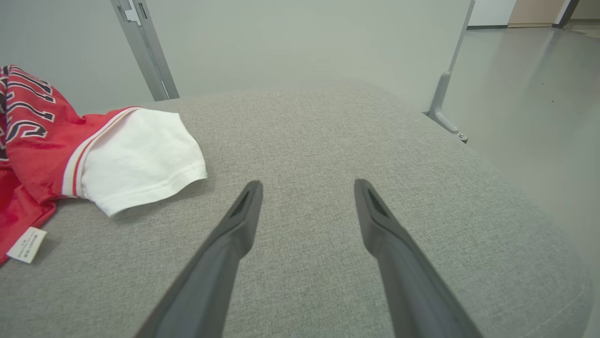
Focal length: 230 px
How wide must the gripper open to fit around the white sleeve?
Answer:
Approx. 4.1 inches.
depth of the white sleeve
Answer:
Approx. 8.4 inches.
